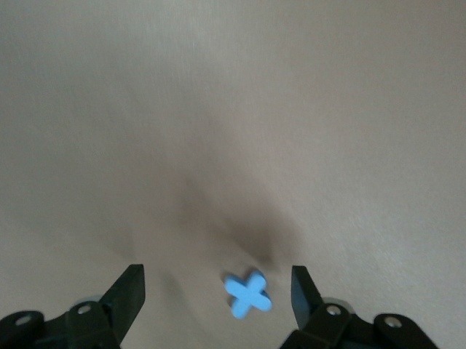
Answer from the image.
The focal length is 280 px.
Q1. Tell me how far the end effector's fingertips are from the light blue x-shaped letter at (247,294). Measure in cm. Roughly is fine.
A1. 2 cm

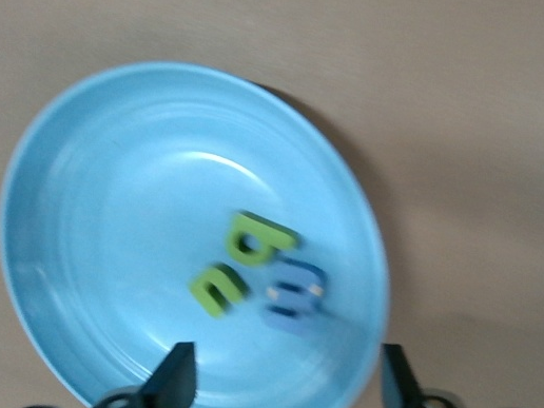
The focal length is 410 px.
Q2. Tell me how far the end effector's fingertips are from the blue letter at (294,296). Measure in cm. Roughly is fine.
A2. 4 cm

